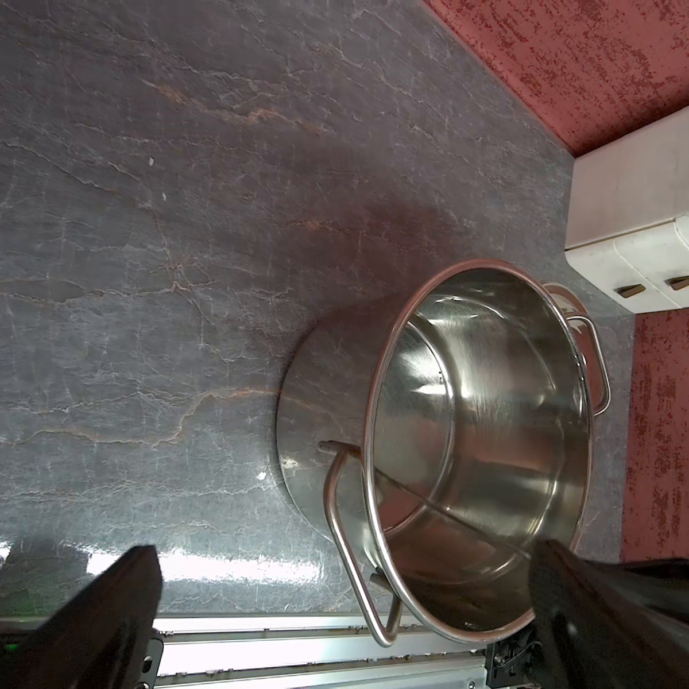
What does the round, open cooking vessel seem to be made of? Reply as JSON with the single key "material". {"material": "metal"}
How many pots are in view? There is one pot in view.
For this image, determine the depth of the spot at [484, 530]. About 41.2cm
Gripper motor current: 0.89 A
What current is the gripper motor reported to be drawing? The gripper motor is reported to be drawing 0.89 A.
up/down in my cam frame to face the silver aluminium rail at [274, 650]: Down
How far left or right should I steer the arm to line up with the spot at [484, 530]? 14.9cm right
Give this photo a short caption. Empty pot on a grey surface
